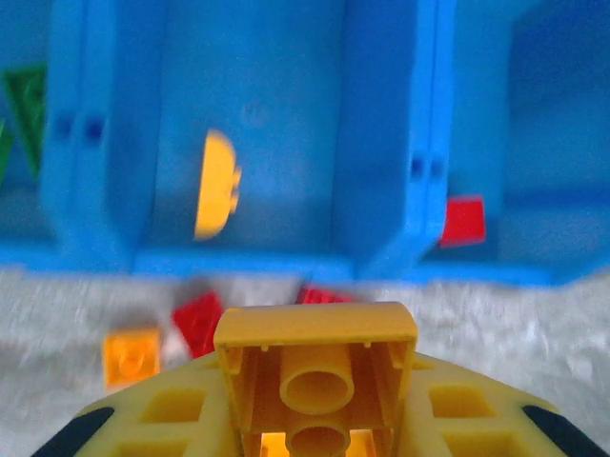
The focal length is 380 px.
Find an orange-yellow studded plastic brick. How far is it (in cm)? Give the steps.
Location: (132, 361)
Endpoints: (103, 360), (159, 356)
Apparent size = √((159 - 103)² + (360 - 356)²) = 56 px
Physical size ≈ 3.3 cm
Depth = focal length × physical size / apparent size = 380 × 3.3 / 56 = 22.4 cm
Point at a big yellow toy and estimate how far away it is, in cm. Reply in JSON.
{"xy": [363, 368], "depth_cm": 7.7}
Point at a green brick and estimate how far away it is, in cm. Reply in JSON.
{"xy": [24, 83], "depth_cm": 21.8}
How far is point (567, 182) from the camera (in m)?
0.261
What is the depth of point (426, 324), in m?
0.308
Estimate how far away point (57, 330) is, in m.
0.243
